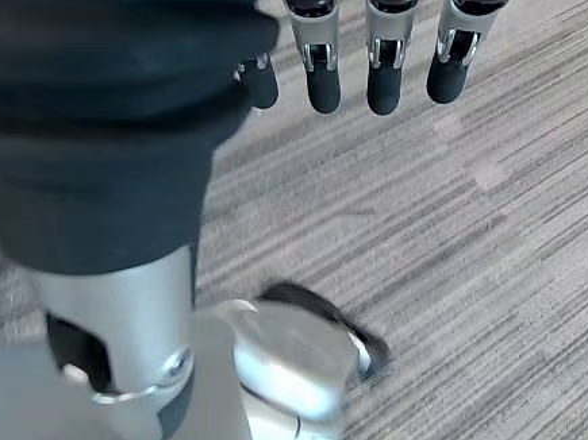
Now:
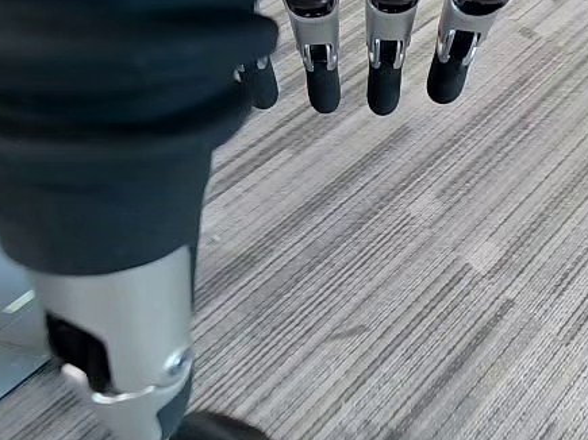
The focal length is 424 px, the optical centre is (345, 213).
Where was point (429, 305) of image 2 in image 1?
[432, 205]
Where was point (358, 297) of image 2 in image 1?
[373, 187]
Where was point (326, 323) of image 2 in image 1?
[341, 201]
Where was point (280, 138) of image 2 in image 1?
hidden
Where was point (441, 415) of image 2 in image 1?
[422, 288]
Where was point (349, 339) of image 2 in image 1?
[358, 217]
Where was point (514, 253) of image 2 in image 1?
[516, 179]
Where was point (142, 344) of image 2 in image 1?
on the gripper
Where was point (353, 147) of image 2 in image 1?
hidden
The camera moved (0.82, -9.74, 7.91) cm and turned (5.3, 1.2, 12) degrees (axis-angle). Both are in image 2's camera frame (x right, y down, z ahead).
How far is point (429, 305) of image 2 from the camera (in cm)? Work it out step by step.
Same point in image 1: (432, 205)
Lens distortion: small
Without the rotation = (432, 205) rotated by (-5.3, -1.2, -12) degrees = (423, 227)
Shift in y = 227 - 305 = -78 px
Pixels from centre = 227 - 213 = 14 px
Depth = (focal length × move down - pixels from centre × move ahead) / shift = (424 × (-9.74) - 14 × 7.91) / (-78) = (-4129.76 - 110.74) / (-78) = -4240.5 / (-78) = 54.4 cm
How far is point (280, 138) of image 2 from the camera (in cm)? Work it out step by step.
Same point in image 1: hidden, so can't triangulate
Depth ≈ 65.5 cm
